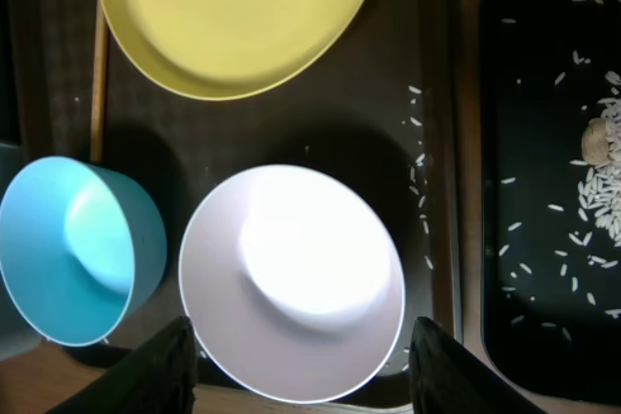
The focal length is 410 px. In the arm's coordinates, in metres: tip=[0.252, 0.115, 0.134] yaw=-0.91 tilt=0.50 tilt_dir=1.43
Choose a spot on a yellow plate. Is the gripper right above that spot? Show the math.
Yellow plate: at (218, 34)
Where the gripper would land: (387, 252)
Gap right in the picture: about -0.107 m
Gap up in the picture: about 0.126 m
Picture right, in the arm's axes = (cos(yaw), sin(yaw)) = (cos(-0.91), sin(-0.91)) = (0.614, -0.790)
Picture up, in the arm's axes = (-sin(yaw), cos(yaw)) = (0.790, 0.614)
Move = gap right * picture right + gap up * picture up = -0.107 * (0.614, -0.790) + 0.126 * (0.790, 0.614) = (0.034, 0.162) m
Goal = tip + move = (0.252, 0.115) + (0.034, 0.162) = (0.286, 0.277) m
Distance to move = sqrt(0.034^2 + 0.162^2) = 0.166 m
Lined up (within 0.02 m)? 0.166 >= 0.02, so no
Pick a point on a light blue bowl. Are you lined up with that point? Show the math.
Light blue bowl: at (80, 224)
Where the gripper would land: (387, 252)
Gap right in the picture: about -0.225 m
Gap up in the picture: about 0.002 m
Picture right, in the arm's axes = (cos(yaw), sin(yaw)) = (cos(-0.91), sin(-0.91)) = (0.614, -0.790)
Picture up, in the arm's axes = (-sin(yaw), cos(yaw)) = (0.790, 0.614)
Move = gap right * picture right + gap up * picture up = -0.225 * (0.614, -0.790) + 0.002 * (0.790, 0.614) = (-0.137, 0.179) m
Goal = tip + move = (0.252, 0.115) + (-0.137, 0.179) = (0.115, 0.294) m
Distance to move = sqrt((-0.137)^2 + 0.179^2) = 0.225 m
Lined up (within 0.02 m)? 0.225 >= 0.02, so no
